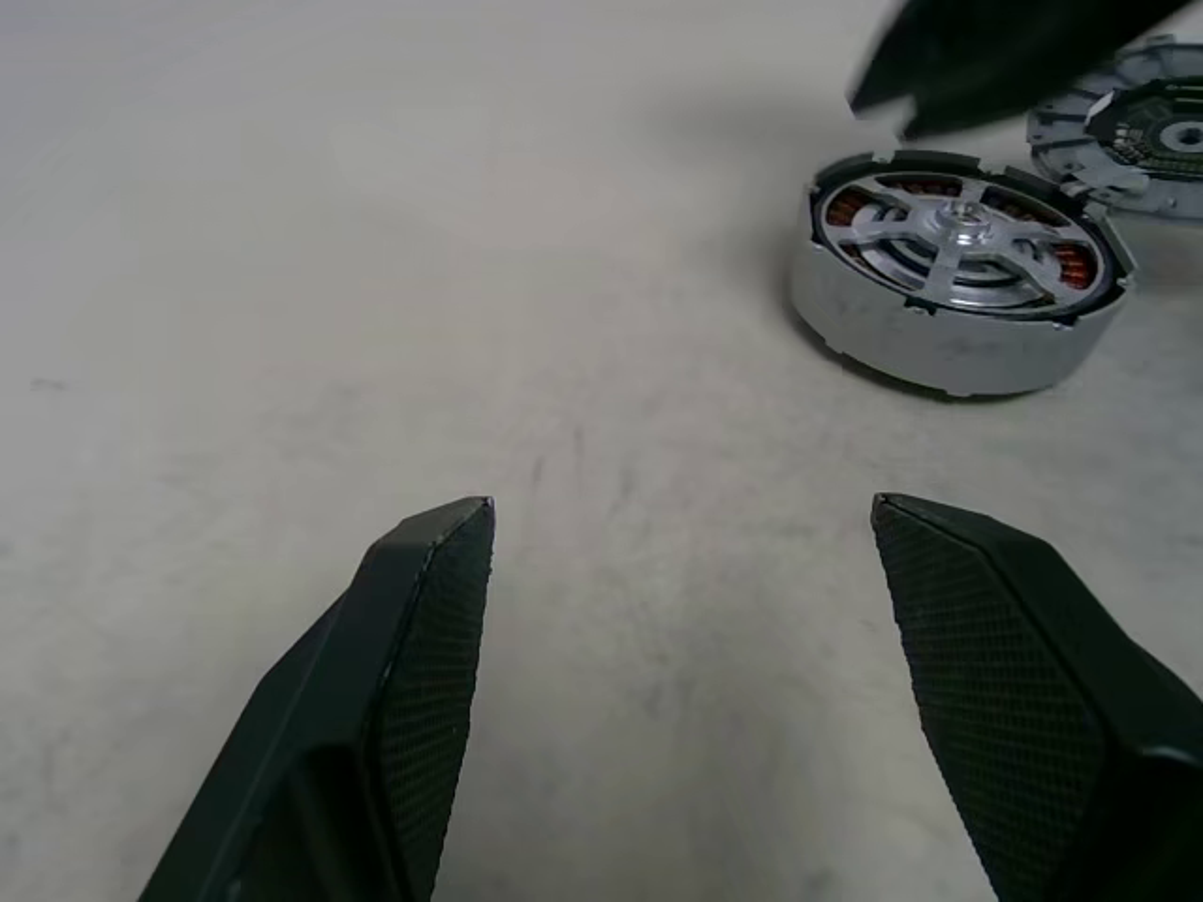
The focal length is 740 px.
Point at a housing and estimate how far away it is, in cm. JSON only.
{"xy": [955, 295], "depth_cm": 20.0}
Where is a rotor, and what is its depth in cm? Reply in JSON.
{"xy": [965, 222], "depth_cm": 21.3}
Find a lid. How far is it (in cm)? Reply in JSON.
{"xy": [1147, 124], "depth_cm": 22.9}
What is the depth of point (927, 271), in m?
0.21
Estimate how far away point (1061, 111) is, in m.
0.24
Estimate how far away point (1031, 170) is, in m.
0.29
